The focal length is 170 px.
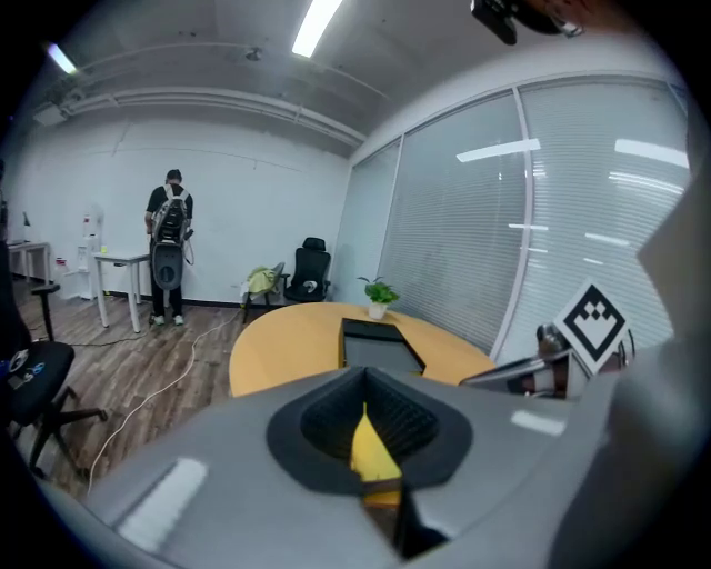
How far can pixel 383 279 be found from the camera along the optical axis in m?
1.454

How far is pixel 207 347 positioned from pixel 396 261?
1.890 metres

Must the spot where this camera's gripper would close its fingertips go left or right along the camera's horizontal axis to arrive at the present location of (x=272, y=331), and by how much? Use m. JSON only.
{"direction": "left", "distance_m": 0.303}

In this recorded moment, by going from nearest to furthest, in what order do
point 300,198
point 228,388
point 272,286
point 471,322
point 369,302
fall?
1. point 471,322
2. point 228,388
3. point 369,302
4. point 272,286
5. point 300,198

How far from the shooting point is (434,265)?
3.410 ft

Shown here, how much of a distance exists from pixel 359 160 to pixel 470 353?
2497 mm

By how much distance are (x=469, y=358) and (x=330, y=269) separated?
217.8 centimetres

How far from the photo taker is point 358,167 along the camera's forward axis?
2.084m

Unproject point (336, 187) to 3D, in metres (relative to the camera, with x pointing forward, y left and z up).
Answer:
(2.434, 0.360, 1.496)

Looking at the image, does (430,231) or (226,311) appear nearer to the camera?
(430,231)

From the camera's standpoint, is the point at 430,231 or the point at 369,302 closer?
the point at 430,231

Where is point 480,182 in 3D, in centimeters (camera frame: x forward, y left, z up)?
(77.9, -72.0, 58.7)

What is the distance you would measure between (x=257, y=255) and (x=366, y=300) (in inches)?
65.88

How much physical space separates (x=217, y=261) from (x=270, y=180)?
134.5 centimetres

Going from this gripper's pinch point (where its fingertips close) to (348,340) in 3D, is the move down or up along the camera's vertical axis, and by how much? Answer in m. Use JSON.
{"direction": "down", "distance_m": 0.115}

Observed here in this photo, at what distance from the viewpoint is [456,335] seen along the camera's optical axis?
0.867 m

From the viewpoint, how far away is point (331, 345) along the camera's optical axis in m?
0.534

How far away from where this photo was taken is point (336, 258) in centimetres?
237.9

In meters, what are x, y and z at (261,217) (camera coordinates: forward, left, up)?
(2.053, 1.346, 0.896)

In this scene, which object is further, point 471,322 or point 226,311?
point 226,311

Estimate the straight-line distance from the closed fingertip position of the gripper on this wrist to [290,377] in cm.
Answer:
33.5

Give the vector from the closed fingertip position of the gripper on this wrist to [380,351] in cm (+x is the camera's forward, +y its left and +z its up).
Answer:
(32.2, -5.1, -13.6)

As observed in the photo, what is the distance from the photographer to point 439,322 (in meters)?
0.970

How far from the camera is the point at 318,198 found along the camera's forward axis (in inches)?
92.66

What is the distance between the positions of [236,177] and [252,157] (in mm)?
368

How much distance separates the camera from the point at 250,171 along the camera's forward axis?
182.4 cm

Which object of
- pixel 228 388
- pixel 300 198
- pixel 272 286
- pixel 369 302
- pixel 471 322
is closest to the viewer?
pixel 471 322
